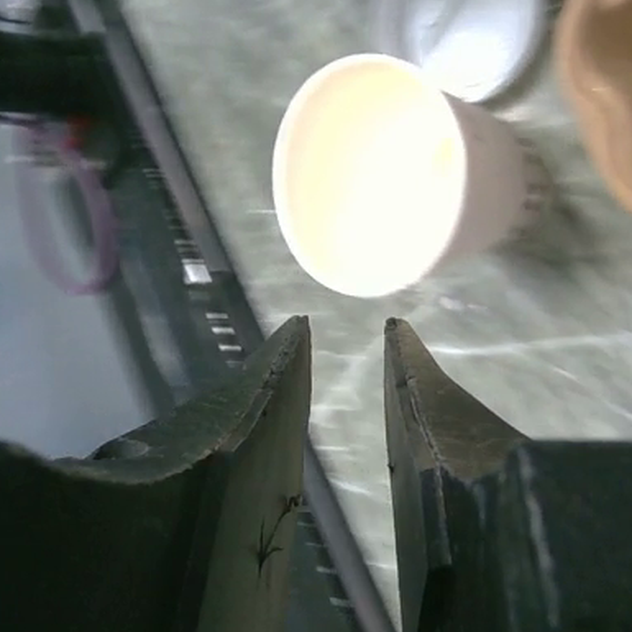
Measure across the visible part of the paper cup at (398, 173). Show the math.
Physical span ~ 8.4 cm
Opposite edges: (345, 58), (441, 264)
Span in pixels = sqrt((441 - 345)**2 + (264 - 58)**2) = 227 px
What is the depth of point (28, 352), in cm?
62.7
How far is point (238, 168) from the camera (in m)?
0.439
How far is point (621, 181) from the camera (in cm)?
22.3
